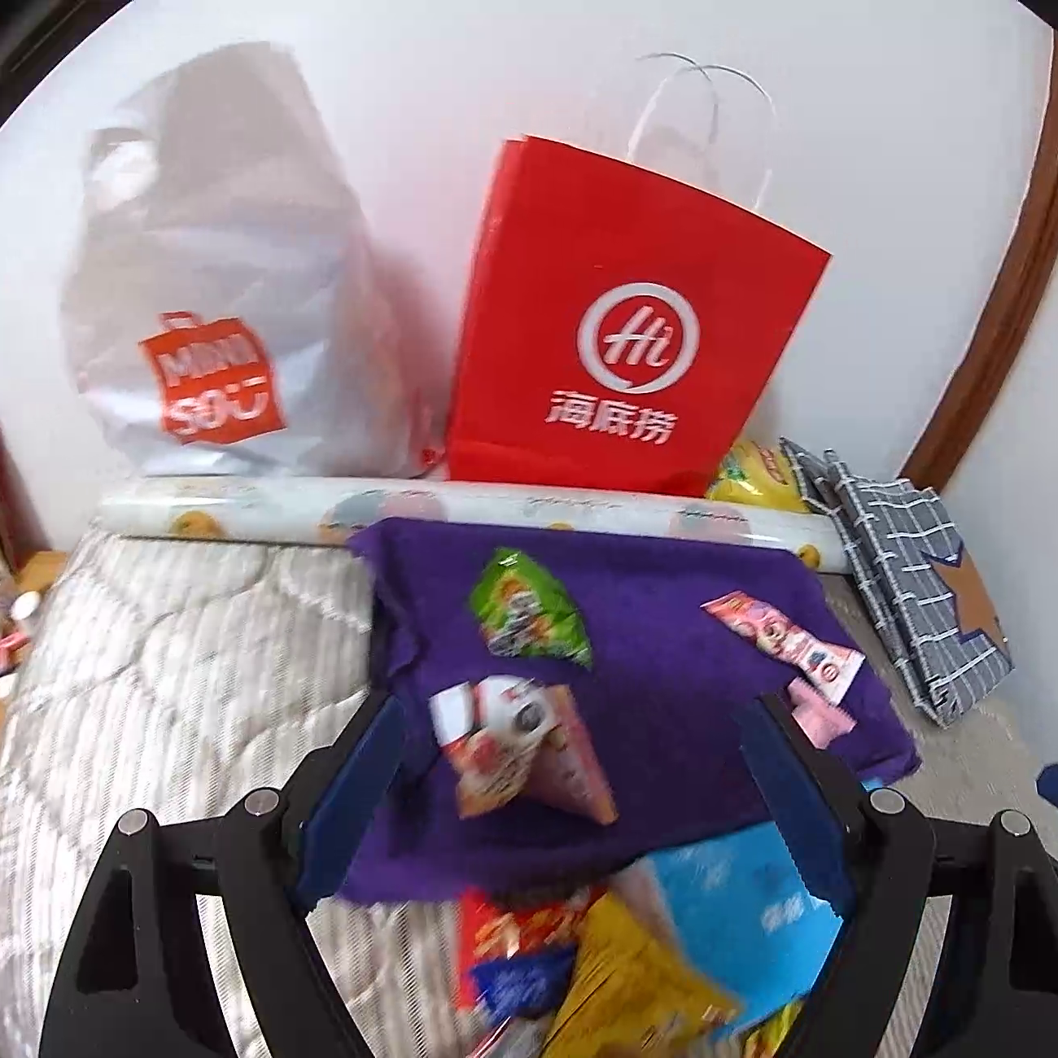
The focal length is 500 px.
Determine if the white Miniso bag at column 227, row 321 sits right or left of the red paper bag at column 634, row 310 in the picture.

Left.

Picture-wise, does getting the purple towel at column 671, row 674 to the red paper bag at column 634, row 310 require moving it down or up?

Up.

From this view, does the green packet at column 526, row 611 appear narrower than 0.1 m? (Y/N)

Y.

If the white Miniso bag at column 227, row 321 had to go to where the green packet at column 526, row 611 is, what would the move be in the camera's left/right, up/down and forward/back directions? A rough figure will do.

0.16 m to the right, 0.16 m down, 0.06 m forward.

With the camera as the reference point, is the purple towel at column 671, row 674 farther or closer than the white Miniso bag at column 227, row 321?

Farther.

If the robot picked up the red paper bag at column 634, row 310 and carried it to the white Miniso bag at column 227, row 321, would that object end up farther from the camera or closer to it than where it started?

Closer.

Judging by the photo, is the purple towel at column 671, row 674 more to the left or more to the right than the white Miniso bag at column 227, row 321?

Right.

